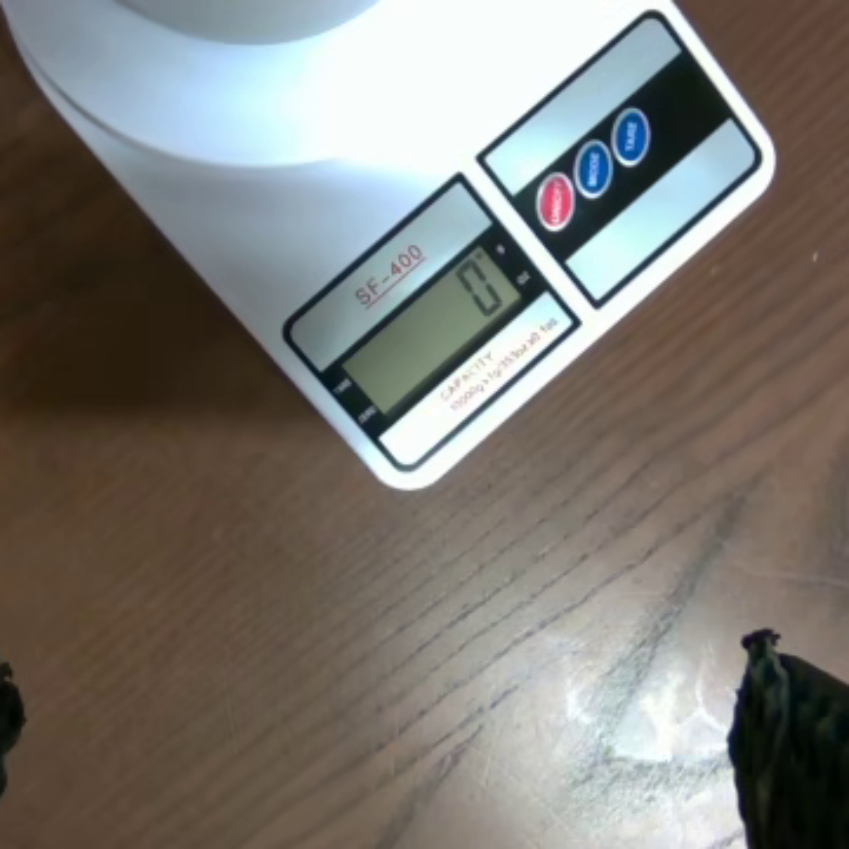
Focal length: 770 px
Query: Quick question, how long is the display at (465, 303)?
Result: A ruler laid along the display at (465, 303) would read about 51 millimetres.
